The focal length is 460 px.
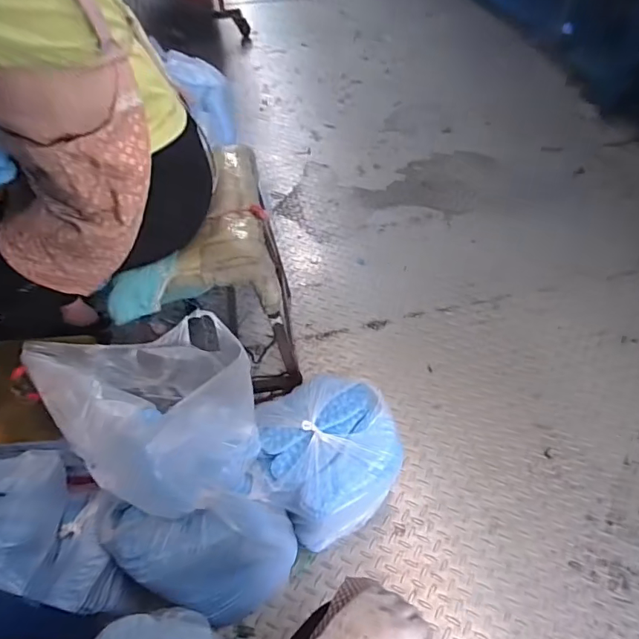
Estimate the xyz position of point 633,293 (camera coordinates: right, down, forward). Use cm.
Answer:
(101.5, -7.6, 146.7)

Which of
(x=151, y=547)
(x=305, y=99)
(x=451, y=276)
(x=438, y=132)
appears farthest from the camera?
(x=305, y=99)

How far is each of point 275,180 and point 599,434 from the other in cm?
148.5

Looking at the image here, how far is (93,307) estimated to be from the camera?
1199mm

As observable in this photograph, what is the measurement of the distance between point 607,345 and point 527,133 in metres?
1.189

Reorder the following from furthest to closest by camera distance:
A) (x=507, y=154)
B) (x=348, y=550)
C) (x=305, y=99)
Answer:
(x=305, y=99), (x=507, y=154), (x=348, y=550)

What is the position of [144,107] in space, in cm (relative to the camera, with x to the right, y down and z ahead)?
(-24.8, -29.5, 74.4)

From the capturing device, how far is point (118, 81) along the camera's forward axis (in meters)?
0.720

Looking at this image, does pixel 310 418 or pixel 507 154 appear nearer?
pixel 310 418

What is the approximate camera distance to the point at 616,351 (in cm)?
133.7

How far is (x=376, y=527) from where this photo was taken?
3.263 feet

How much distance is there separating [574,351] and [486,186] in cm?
83.3

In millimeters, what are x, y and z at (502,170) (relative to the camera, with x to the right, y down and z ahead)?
(742, -577, 1935)

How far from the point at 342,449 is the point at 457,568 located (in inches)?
15.33

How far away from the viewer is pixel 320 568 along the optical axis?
0.947 m

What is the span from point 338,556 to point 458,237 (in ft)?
3.904

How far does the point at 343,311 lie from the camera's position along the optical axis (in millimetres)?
1465

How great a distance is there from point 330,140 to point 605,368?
59.90 inches

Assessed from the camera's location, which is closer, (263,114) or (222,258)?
(222,258)

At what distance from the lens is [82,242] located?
78.0 centimetres

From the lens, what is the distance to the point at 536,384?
1.231 m

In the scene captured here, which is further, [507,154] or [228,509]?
[507,154]

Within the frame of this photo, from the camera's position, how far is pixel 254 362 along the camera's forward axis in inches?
52.26
